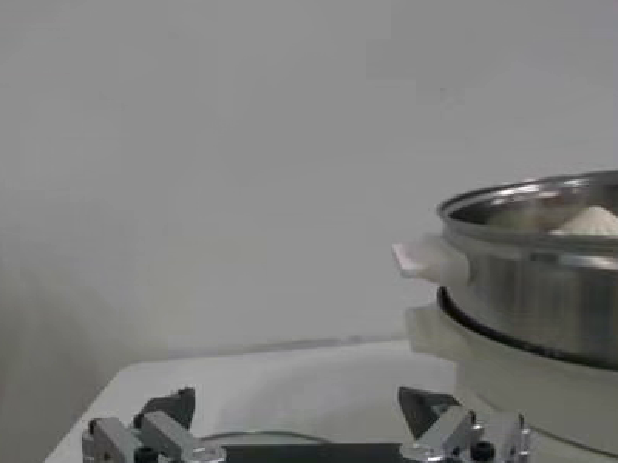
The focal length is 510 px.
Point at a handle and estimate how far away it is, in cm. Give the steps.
Location: (430, 260)
Edge pixels: (396, 260), (467, 260)
Apparent size = 467 − 396 = 71 px
Real size ≈ 4.9 cm
Distance = focal length × real size ÷ apparent size = 510 × 4.9 ÷ 71 = 35.2 cm
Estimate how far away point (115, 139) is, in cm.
68.1
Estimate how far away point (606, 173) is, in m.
0.47
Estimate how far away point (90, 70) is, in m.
0.66
